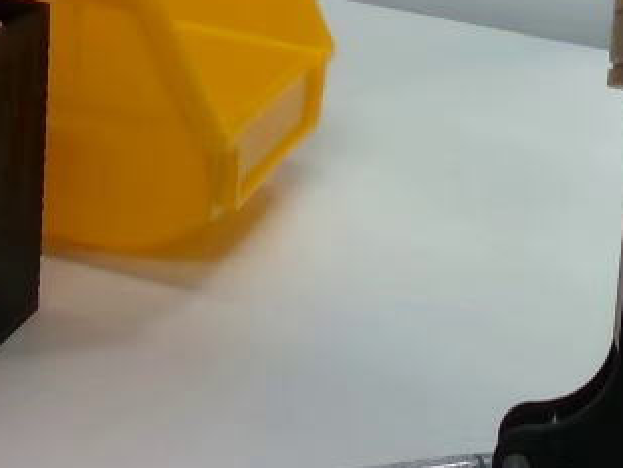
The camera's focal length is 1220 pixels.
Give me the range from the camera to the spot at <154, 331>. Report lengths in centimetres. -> about 43.4 cm
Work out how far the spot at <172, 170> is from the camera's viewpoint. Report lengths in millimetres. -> about 450 mm
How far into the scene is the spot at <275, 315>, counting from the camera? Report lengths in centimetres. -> about 45.3 cm
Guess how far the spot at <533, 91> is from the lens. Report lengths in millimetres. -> about 729 mm
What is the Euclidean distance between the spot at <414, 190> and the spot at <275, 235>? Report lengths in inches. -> about 3.5 in
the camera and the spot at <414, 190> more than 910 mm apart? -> no
